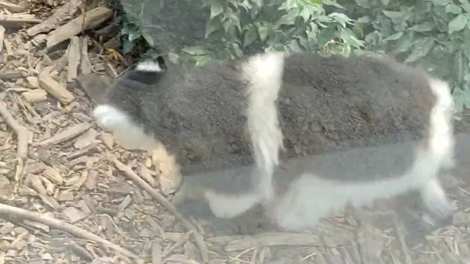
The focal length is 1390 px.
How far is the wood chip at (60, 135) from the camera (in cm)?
167.0
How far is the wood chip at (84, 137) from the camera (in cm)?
166.9
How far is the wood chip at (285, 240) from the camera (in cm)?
165.8
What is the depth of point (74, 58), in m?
1.688
